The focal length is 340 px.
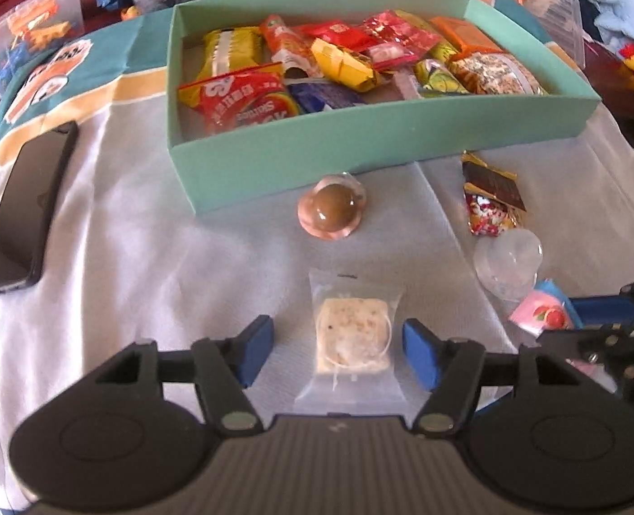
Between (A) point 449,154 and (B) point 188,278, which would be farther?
(A) point 449,154

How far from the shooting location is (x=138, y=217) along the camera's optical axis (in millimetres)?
196

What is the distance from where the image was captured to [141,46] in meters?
0.299

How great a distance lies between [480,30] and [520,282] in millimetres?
368

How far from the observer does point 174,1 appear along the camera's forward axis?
40.5 cm

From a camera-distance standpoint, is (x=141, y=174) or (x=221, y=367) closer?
(x=221, y=367)

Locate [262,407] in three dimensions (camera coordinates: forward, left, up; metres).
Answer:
(0.149, 0.027, -0.073)

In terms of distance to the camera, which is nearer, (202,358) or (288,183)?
(202,358)

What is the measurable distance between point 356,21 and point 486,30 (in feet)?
0.581

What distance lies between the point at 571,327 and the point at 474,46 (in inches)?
11.91

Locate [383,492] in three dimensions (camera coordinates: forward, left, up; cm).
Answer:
(4.3, -1.0, -3.7)

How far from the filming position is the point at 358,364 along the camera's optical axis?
147 mm

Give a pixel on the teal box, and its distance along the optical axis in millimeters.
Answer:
(377, 142), 195 millimeters

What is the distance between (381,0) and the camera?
1.003ft

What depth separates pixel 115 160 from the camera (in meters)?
0.217

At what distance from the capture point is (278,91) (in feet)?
0.681

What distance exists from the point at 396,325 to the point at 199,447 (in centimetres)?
13.6

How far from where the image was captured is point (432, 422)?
6.0 cm
